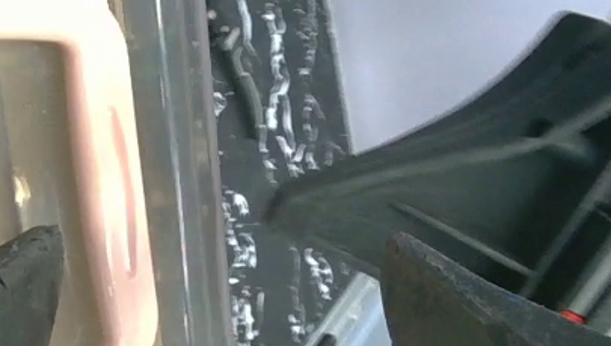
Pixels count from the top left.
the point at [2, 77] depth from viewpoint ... 0.140 m.
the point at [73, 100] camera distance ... 0.158 m.
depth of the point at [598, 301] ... 0.201 m.
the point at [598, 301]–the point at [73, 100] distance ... 0.159 m.
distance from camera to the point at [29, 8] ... 0.142 m.
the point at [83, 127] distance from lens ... 0.160 m.
